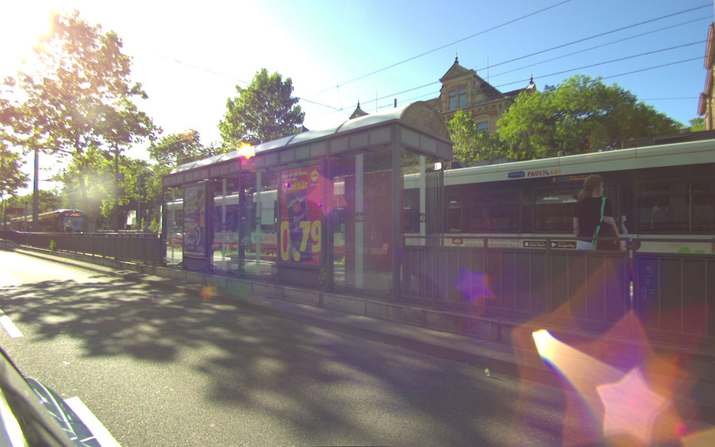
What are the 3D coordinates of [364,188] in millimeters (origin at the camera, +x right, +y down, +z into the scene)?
(196, -523, 5878)

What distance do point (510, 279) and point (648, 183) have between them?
7.06 m

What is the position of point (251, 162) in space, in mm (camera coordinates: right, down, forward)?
(-2126, -1217, 7851)

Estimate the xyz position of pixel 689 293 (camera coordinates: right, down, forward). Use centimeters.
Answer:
(299, 61, 329)

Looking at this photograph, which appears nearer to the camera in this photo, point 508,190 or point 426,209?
point 426,209

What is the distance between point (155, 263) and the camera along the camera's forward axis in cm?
1100

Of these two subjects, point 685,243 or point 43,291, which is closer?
point 685,243

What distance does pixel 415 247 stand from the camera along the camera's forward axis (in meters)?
5.14

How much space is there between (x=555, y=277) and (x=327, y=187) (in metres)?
3.71

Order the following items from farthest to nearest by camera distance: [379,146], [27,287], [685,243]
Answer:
[27,287], [379,146], [685,243]

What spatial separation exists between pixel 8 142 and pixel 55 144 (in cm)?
314

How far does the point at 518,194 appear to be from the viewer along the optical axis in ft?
35.2

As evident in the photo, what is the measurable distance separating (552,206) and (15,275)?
57.2ft

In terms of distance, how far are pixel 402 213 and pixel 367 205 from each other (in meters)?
0.56

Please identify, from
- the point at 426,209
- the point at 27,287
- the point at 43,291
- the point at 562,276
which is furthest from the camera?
the point at 27,287

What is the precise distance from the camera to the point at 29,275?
12.8m

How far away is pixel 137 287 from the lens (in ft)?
32.9

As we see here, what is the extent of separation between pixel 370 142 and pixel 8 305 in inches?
325

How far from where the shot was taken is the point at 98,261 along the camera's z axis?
14.4m

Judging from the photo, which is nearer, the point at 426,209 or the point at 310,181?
the point at 426,209

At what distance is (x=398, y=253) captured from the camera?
5.37 metres

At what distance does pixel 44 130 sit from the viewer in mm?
16231

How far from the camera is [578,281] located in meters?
3.80
